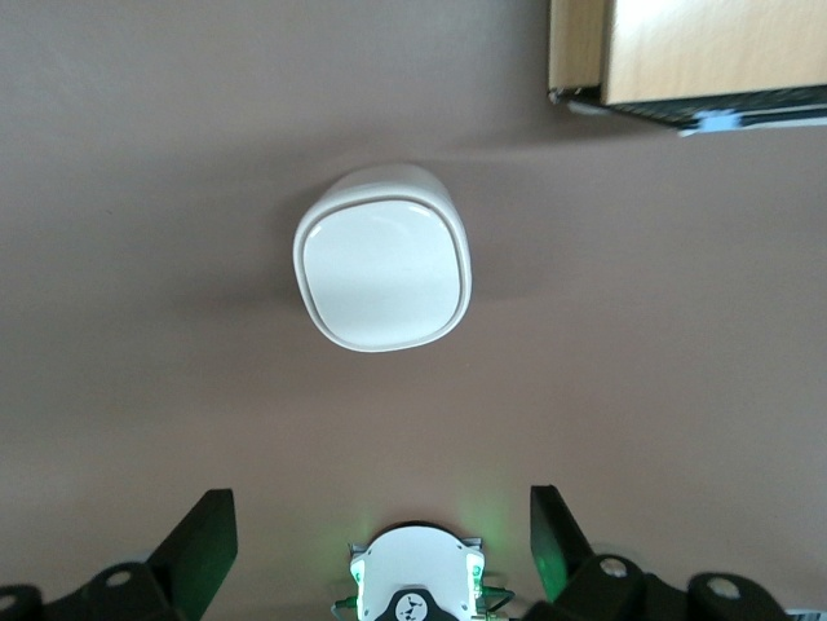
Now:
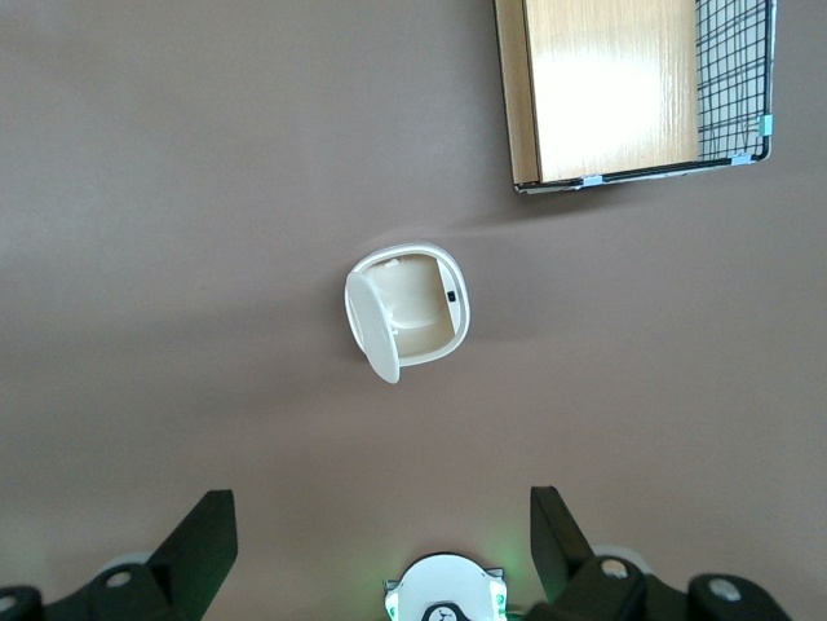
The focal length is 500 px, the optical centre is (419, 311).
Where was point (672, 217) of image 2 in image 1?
[759, 152]
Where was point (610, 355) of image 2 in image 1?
[640, 324]
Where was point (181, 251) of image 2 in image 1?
[70, 158]
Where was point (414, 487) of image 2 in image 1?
[386, 456]
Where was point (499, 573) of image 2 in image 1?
[477, 542]
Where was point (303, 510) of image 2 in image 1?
[256, 474]
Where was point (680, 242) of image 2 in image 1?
[761, 187]
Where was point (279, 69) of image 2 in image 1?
out of view
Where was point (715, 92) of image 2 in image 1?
out of view
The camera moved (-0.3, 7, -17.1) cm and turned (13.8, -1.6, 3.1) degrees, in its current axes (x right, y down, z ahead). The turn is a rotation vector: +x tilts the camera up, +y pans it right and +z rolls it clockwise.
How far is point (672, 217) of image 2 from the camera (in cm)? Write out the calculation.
Match in image 1: (759, 152)
Lens distortion: small
Corrected for the turn = (759, 152) rotated by (-13.8, 1.6, -3.1) degrees = (757, 258)
Disparity in x = 757 - 672 = 85 px
Pixels from centre = 757 - 419 = 338 px
Depth = (focal length * move right - pixels from centre * move ahead) / disparity = (500 * (-0.3) - 338 * (-17.1)) / 85 = (-150 - (-5779.8)) / 85 = 5629.8 / 85 = 66.2 cm
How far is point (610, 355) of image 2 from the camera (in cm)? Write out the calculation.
Match in image 1: (640, 324)
Lens distortion: small
Corrected for the turn = (640, 324) rotated by (-13.8, 1.6, -3.1) degrees = (668, 435)
Disparity in y = 435 - 355 = 80 px
Pixels from centre = 435 - 311 = 124 px
Depth = (focal length * move down - pixels from centre * move ahead) / disparity = (500 * 7 - 124 * (-17.1)) / 80 = (3500 - (-2120.4)) / 80 = 5620.4 / 80 = 70.3 cm
